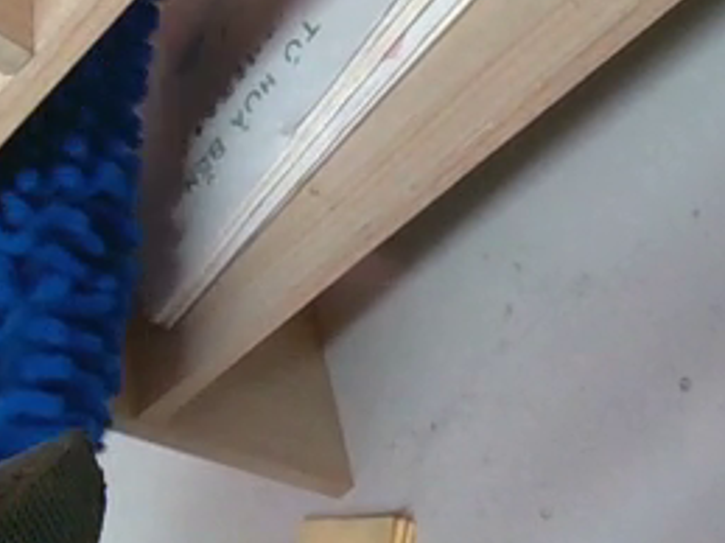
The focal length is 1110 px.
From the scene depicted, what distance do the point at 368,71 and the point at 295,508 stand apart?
23.9 centimetres

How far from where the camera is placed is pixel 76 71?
0.386 m

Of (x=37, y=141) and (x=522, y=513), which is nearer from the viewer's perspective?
(x=37, y=141)

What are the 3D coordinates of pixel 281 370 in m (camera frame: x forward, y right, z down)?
(0.535, -0.038, 0.048)

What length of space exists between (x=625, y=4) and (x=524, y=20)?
39 mm

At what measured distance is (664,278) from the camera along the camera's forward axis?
43.8cm

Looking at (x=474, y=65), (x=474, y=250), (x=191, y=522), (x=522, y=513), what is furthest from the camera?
(x=191, y=522)

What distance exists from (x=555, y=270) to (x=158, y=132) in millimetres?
178

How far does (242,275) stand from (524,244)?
13.9cm

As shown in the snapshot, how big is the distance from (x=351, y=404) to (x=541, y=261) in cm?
12.2

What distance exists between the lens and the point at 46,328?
35.4 cm

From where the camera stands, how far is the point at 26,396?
13.52 inches

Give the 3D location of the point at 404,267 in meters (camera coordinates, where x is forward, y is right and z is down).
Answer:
(0.550, 0.022, -0.002)

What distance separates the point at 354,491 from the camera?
1.702ft

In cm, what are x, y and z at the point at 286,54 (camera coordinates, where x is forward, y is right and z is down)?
(42.3, -2.7, -8.0)

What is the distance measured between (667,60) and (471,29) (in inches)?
5.32

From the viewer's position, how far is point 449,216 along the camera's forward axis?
1.776 ft

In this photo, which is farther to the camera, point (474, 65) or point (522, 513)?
point (522, 513)

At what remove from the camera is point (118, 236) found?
0.382m

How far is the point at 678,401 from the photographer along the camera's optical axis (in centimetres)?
41.4

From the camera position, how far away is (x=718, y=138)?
0.444 meters

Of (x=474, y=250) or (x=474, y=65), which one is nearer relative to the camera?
(x=474, y=65)

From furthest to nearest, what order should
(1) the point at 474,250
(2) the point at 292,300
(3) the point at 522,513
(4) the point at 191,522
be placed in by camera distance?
(4) the point at 191,522 → (1) the point at 474,250 → (3) the point at 522,513 → (2) the point at 292,300
